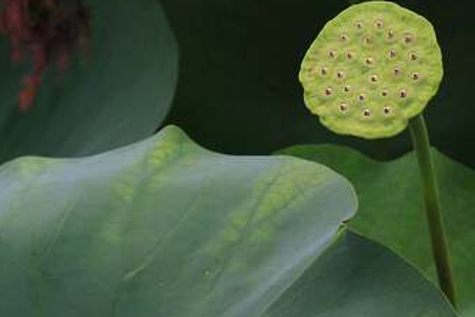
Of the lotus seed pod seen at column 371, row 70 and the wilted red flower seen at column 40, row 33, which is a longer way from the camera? The wilted red flower.
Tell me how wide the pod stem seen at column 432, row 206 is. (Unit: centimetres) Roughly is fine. Approximately 1 centimetre.
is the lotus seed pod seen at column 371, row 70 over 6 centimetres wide Yes.
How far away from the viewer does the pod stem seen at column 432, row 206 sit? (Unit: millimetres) Approximately 1423 millimetres.
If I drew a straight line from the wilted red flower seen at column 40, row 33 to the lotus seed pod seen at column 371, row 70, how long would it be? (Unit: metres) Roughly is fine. Approximately 0.74 metres.
